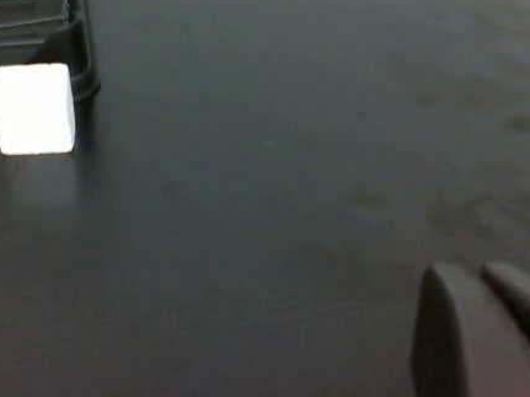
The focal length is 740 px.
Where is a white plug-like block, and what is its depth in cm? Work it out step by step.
Pixel: (30, 96)
Opposite edges: (30, 65), (34, 154)
Size in pixels = √((34 − 30)² + (154 − 65)²) = 89 px
True size ≈ 4.5 cm
Distance from the camera = focal length × true size / size in pixels = 740 × 4.5 / 89 = 37.4 cm
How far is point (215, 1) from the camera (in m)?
0.484
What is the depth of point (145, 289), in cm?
31.4
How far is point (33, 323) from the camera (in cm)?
30.1
